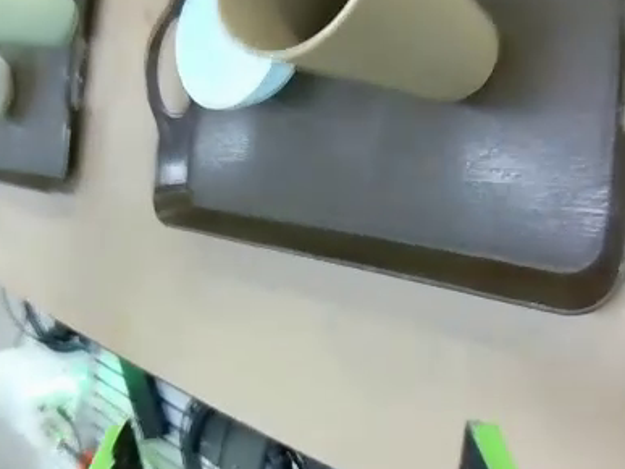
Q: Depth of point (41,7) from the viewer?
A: 60.4 centimeters
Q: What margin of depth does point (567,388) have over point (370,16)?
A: 9.9 centimeters
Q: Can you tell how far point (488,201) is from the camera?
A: 34.1 centimeters
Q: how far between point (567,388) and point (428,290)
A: 11.0 centimeters
